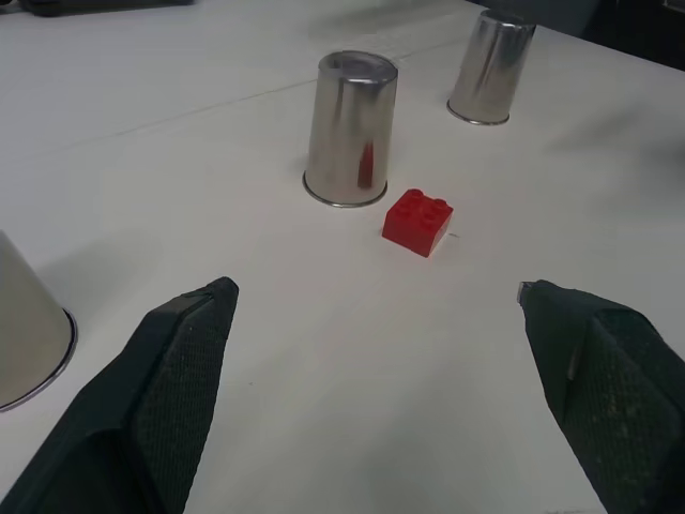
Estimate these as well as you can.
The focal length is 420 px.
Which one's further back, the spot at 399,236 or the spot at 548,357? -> The spot at 399,236
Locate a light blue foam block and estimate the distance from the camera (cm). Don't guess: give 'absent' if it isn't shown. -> absent
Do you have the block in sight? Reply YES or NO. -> YES
